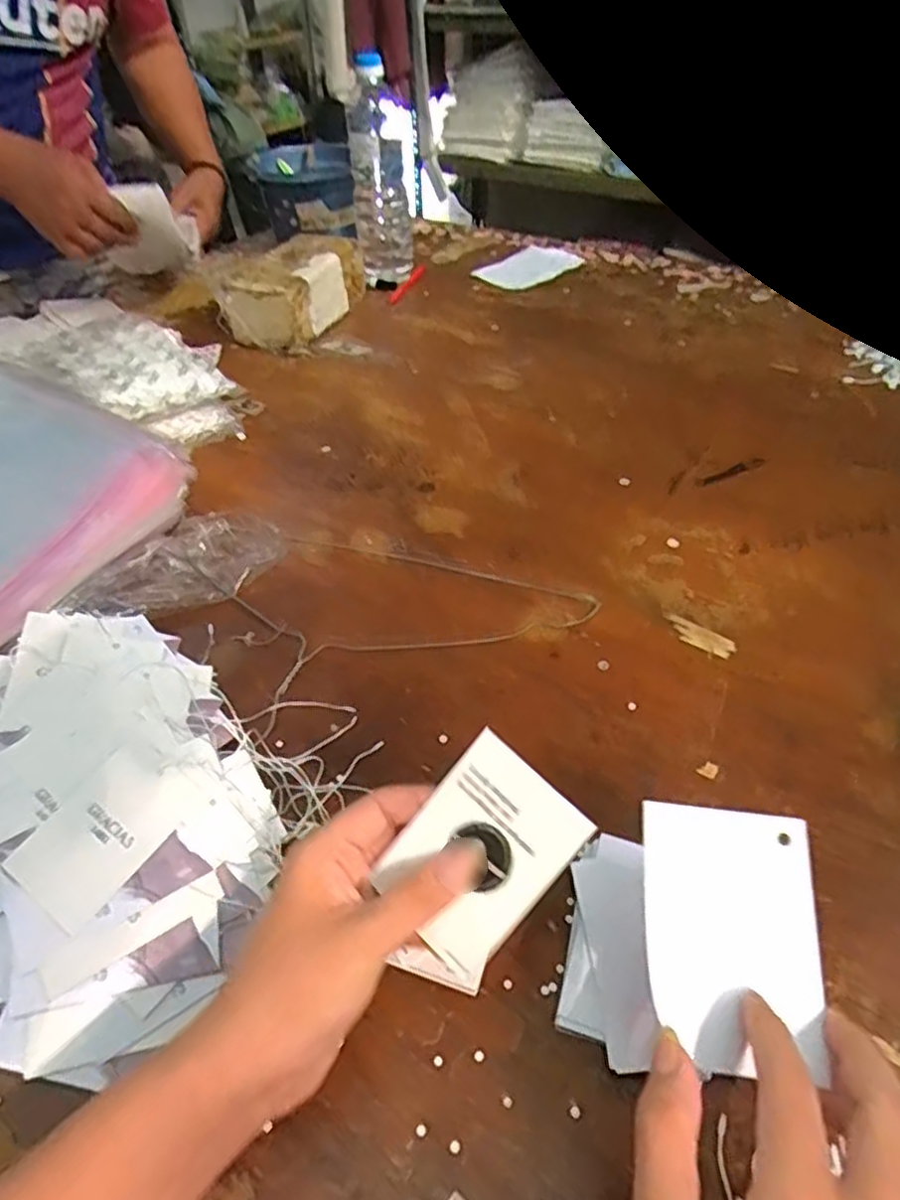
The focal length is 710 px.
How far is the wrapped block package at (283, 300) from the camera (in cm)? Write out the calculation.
Edges: (201, 274), (363, 274)
Real size ≈ 21.3 cm
Size in the image = 363 − 201 = 162 px
Depth = focal length × real size / size in the image = 710 × 21.3 / 162 = 93.4 cm
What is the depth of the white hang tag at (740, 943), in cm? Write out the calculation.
Edges: (725, 809), (741, 1078)
Real size ≈ 11.2 cm
Size in the image = √((741 − 725)² + (1078 − 809)²) = 269 px
Depth = focal length × real size / size in the image = 710 × 11.2 / 269 = 29.6 cm
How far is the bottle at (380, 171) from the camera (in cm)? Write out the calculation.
Edges: (368, 52), (391, 290)
Real size ≈ 32.7 cm
Size in the image = √((391 − 368)² + (290 − 52)²) = 239 px
Depth = focal length × real size / size in the image = 710 × 32.7 / 239 = 97.1 cm
